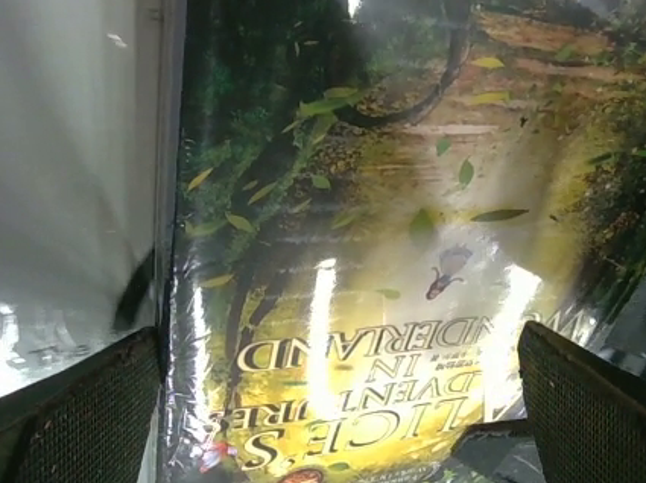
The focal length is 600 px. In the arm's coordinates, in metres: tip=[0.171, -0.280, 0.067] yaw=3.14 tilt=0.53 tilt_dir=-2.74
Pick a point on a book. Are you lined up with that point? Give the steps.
Book: pixel (453, 110)
Going straight down, the gripper lands at: (325, 321)
Error right in the image: about 0.030 m
Error up in the image: about 0.053 m
Image right, in the arm's axes = (cos(yaw), sin(yaw)) = (cos(3.14), sin(3.14)) = (-1.000, 0.002)
Image up, in the arm's axes = (-sin(yaw), cos(yaw)) = (-0.002, -1.000)
Move = error right * image right + error up * image up = 0.030 * (-1.000, 0.002) + 0.053 * (-0.002, -1.000) = (-0.030, -0.053) m
Goal = tip + move = (0.171, -0.280) + (-0.030, -0.053) = (0.141, -0.333) m
Length of the move = sqrt((-0.030)^2 + (-0.053)^2) = 0.061 m
Lined up (within 0.02 m)? 0.061 >= 0.02, so no
